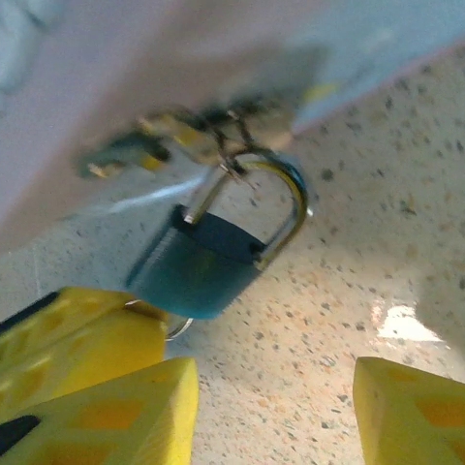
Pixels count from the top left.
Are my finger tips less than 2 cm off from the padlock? no
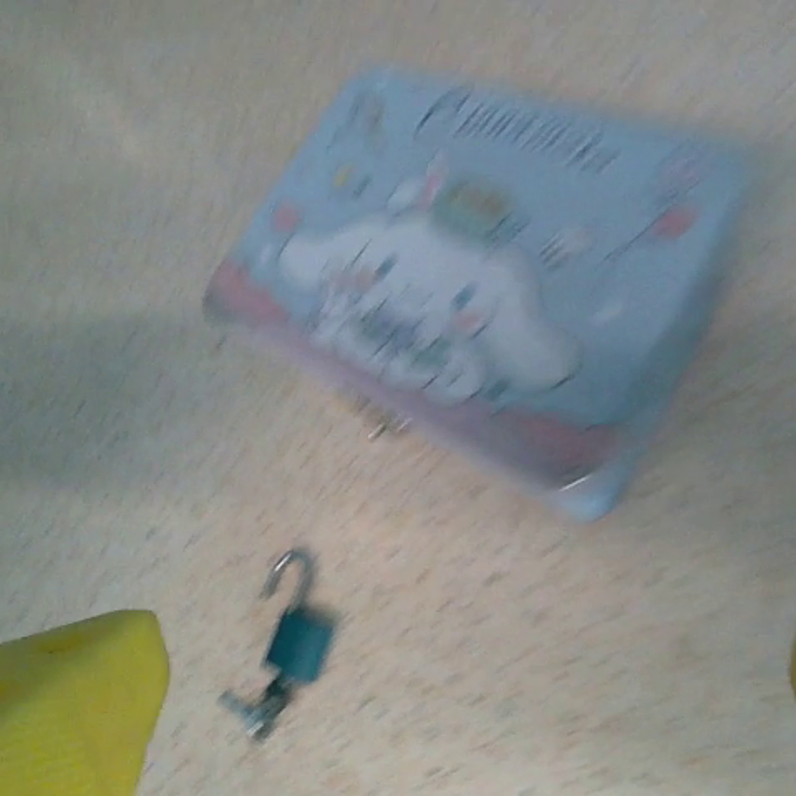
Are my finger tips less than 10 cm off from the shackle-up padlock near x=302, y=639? no
